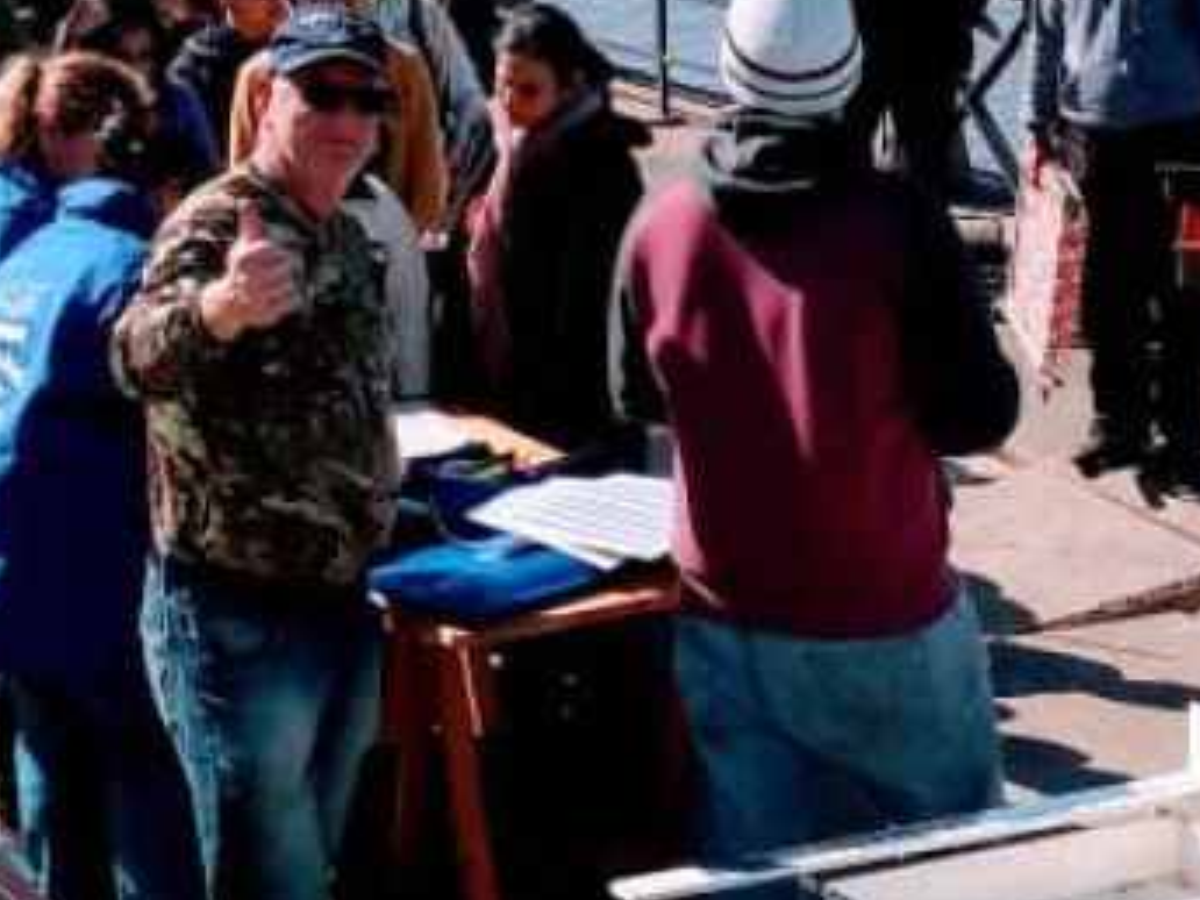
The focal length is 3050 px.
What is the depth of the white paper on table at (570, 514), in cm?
527.3
